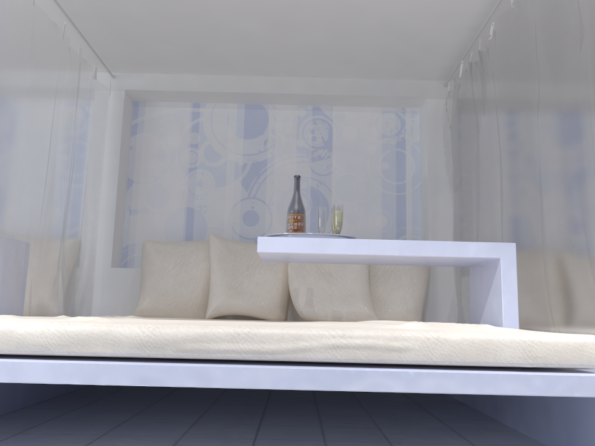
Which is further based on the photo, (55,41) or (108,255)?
(108,255)

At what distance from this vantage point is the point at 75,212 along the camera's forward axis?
3.12 meters

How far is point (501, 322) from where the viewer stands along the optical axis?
2.24m

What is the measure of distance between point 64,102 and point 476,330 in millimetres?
2435

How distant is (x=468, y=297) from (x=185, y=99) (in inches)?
88.9

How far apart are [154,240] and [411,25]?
1996 mm

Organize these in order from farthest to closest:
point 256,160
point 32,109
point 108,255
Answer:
point 256,160
point 108,255
point 32,109

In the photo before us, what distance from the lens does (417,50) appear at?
3.27 meters

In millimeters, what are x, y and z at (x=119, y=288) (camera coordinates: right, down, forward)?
(-1114, 407, 3450)

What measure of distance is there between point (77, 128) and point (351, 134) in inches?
69.5

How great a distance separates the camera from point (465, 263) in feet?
8.24

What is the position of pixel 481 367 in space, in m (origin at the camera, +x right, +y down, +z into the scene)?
(0.52, 0.41, 1.55)

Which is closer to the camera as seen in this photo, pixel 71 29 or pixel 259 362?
pixel 259 362

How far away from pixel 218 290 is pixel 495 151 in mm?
1694

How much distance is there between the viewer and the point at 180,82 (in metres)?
3.68

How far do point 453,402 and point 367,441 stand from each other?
1.13 m

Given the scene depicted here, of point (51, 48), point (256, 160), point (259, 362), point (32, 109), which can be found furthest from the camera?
point (256, 160)

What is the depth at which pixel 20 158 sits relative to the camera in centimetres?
245

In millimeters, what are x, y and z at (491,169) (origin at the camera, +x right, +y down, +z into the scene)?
(984, -270, 2800)

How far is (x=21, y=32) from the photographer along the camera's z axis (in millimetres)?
2424

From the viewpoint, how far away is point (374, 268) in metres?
3.40

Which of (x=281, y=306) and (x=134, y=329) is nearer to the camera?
(x=134, y=329)

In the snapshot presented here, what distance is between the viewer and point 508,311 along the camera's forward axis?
2229 millimetres
